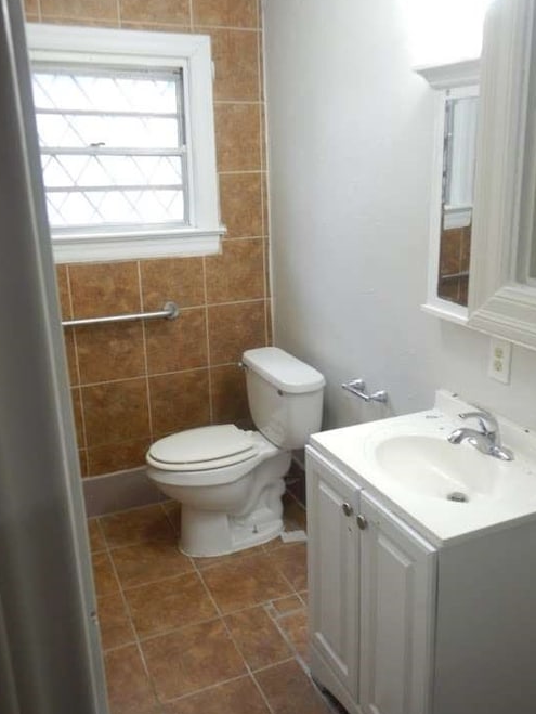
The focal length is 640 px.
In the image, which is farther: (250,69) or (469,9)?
(250,69)

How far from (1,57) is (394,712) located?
162 cm

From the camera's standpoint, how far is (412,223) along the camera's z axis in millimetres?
1954

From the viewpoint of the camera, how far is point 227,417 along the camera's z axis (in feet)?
10.2

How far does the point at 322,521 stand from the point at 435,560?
0.50 metres

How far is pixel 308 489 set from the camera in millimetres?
1833

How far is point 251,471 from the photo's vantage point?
8.54ft

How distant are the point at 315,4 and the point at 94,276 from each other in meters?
1.37

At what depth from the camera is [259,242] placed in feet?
9.71

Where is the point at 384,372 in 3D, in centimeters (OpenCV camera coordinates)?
(40, 5, 222)

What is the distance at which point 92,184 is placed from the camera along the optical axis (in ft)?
8.93

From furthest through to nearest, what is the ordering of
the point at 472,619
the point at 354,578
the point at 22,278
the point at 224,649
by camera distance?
1. the point at 224,649
2. the point at 354,578
3. the point at 472,619
4. the point at 22,278

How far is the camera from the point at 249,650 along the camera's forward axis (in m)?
2.13

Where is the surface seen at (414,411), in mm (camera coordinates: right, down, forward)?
(473, 174, 2077)

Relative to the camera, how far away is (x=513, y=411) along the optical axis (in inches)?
65.3

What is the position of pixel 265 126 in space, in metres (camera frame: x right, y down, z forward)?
(-0.01, -1.03, 2.83)

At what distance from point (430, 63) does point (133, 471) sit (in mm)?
2121

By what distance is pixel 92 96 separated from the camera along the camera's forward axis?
2.65 m

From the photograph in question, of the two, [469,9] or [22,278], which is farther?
[469,9]

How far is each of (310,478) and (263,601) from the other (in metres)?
0.79

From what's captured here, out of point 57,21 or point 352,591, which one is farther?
point 57,21

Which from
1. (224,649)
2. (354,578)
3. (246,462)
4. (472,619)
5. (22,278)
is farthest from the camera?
(246,462)

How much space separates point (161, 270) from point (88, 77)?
836 mm
